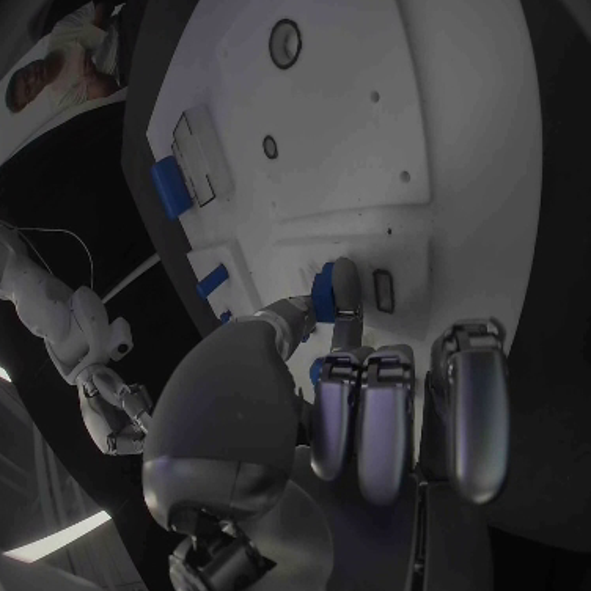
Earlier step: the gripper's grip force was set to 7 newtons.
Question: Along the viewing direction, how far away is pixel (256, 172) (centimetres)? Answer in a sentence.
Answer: The depth is 14.4 cm.

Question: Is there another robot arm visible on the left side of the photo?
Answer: Yes, there is.

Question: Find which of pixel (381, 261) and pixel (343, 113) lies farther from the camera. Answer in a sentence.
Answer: That would be pixel (381, 261).

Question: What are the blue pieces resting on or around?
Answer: A white work surface

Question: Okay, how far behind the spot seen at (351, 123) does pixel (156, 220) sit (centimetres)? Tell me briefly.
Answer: 34.2 cm farther.

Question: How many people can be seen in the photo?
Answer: There is one person in view.

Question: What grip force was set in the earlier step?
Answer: The grip force was set to 7 newtons.

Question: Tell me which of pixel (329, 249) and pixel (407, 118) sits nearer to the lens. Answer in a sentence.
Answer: The closer one is pixel (407, 118).

